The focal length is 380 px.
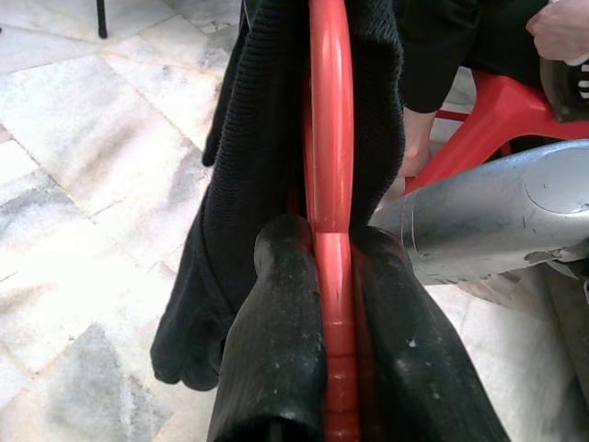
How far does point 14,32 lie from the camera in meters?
1.037

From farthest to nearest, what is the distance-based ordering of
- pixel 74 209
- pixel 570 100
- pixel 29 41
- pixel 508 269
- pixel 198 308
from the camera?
pixel 29 41
pixel 74 209
pixel 570 100
pixel 508 269
pixel 198 308

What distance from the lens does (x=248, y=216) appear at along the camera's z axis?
0.124 m

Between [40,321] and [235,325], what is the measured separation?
2.767ft

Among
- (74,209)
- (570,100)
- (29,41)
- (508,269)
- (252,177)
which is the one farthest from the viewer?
(29,41)

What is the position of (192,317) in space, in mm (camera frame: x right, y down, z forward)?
(-61, 58, 222)

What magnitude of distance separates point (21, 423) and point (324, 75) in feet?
2.776

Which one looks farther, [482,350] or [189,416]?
[482,350]

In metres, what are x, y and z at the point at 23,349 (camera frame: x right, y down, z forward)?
(-0.513, 0.246, 0.700)

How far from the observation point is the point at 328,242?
7.5 centimetres

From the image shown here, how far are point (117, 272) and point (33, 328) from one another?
17.8 centimetres

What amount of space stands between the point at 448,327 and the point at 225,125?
7.2 centimetres

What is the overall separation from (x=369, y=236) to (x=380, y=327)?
2.5cm

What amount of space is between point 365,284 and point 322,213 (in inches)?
0.65

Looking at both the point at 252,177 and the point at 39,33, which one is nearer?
the point at 252,177

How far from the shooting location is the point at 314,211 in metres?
0.077

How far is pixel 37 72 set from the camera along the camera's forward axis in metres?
0.991

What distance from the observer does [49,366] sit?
2.279 feet

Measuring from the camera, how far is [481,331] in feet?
3.047

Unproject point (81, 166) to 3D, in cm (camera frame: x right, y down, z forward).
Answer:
(-51.4, -12.7, 89.3)

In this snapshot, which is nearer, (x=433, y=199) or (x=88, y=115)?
(x=433, y=199)

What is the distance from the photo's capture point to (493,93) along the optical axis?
2.336 feet

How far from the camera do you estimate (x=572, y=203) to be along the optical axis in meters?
0.236
